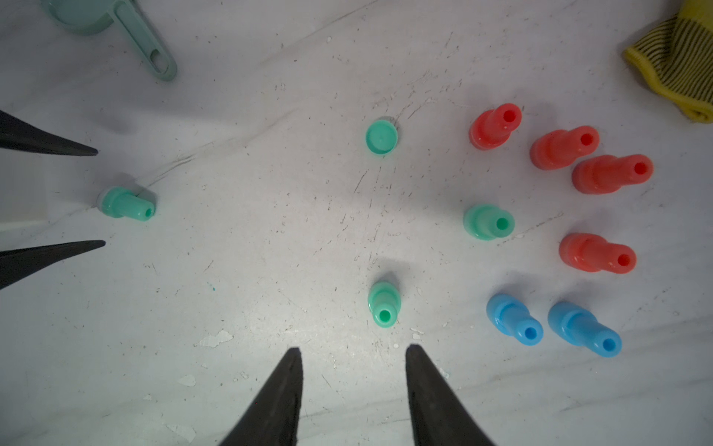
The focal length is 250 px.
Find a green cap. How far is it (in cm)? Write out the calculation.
Pixel: (382, 135)
Endpoints: (369, 149), (393, 125)
Apparent span = √((393 - 369)² + (149 - 125)²) = 34 px
Physical span ≈ 2.7 cm
Depth = focal length · physical span / apparent span = 250 · 2.7 / 34 = 19.9 cm
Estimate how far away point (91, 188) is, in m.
0.243
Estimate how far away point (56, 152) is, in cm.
18.0
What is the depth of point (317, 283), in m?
0.220
